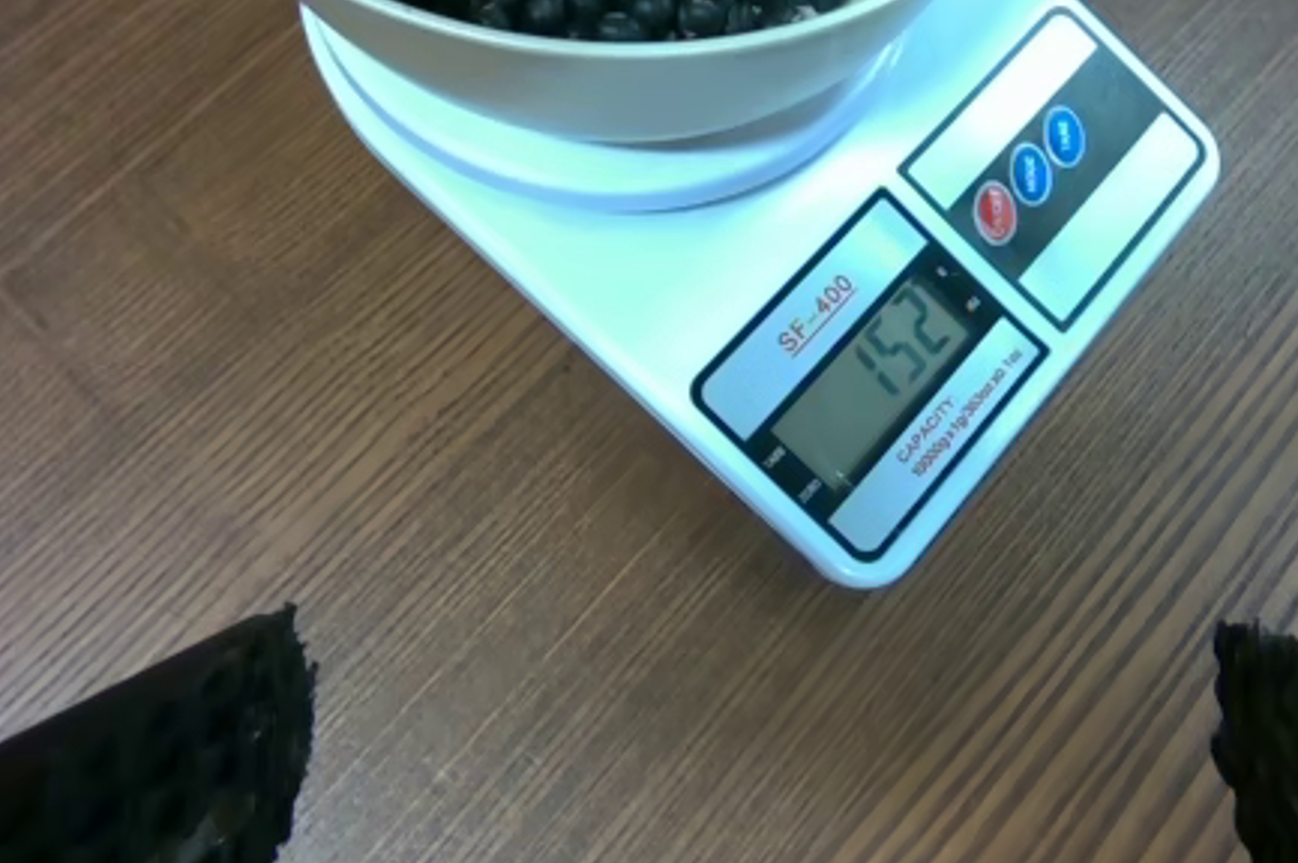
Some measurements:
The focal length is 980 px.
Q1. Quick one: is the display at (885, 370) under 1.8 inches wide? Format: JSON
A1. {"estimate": true}

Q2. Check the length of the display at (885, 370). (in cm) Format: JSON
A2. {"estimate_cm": 5.0}

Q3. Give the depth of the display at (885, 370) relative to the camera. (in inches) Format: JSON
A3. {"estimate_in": 8.7}

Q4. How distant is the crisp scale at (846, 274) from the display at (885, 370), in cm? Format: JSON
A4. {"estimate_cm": 2.4}

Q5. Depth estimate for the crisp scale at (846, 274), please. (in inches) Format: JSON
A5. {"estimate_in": 8.8}

